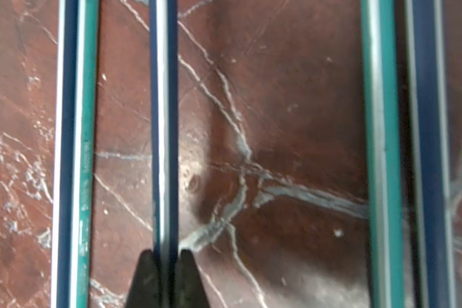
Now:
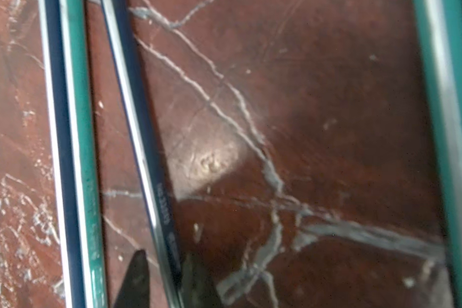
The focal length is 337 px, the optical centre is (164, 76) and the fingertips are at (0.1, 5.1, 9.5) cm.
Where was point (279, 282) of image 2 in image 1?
[239, 233]
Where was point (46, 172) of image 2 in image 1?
[44, 133]
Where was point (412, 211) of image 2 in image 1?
[345, 178]
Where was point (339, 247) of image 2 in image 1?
[289, 205]
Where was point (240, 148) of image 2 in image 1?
[220, 122]
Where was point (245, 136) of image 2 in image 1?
[226, 113]
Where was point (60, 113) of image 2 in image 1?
[67, 81]
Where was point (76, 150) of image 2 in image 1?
[78, 115]
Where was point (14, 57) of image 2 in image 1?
[26, 27]
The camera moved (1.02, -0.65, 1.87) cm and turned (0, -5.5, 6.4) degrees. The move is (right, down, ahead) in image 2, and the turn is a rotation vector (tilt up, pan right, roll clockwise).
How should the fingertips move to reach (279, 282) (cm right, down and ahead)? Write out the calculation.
Match in image 1: (239, 233)
Lens distortion: small
Without the rotation = (239, 233) rotated by (0, 5.5, -6.4) degrees = (292, 226)
Shift in y = 226 - 282 = -56 px
Pixels from centre = 226 - 76 = 150 px
Depth = (focal length * move down - pixels from centre * move ahead) / shift = (337 * (-0.65) - 150 * 1.87) / (-56) = (-219.05 - 280.5) / (-56) = -499.55 / (-56) = 8.9 cm
Right of the camera: about 3.1 cm
Down from the camera: about 5.1 cm
From the fingertips = (right, down, depth) - fingertips = (3.1, 5.1, 8.9) - (0.1, 5.1, 9.5) = (3.0, 0.0, -0.6) cm
Between the fingers? maybe
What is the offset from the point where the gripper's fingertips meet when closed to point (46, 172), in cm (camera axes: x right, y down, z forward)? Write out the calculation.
Match in image 1: (44, 133)
Lens distortion: small
Without the rotation = (44, 133) rotated by (0, 5.5, -6.4) degrees = (86, 142)
Shift in x = 86 - 46 = 40 px
Pixels from centre = 86 - 164 = -78 px
Depth = (focal length * move right - pixels from centre * move ahead) / shift = (337 * 1.02 - (-78) * 1.87) / 40 = (343.74 - (-145.86)) / 40 = 489.6 / 40 = 12.2 cm
Right of the camera: about -4.3 cm
Down from the camera: about 3.3 cm
From the fingertips = (right, down, depth) - fingertips = (-4.3, 3.3, 12.2) - (0.1, 5.1, 9.5) = (-4.4, -1.8, 2.7) cm
Between the fingers? no
